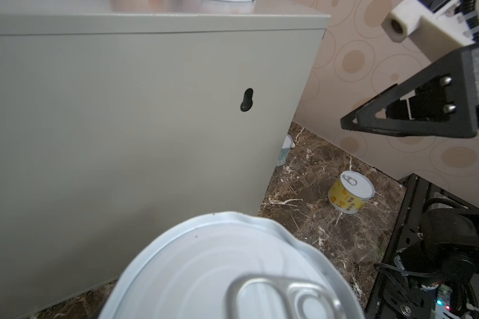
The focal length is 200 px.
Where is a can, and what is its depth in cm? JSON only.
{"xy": [351, 191], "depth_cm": 42.9}
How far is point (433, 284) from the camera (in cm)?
33.9
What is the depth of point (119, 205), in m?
0.221
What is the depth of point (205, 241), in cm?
7.2
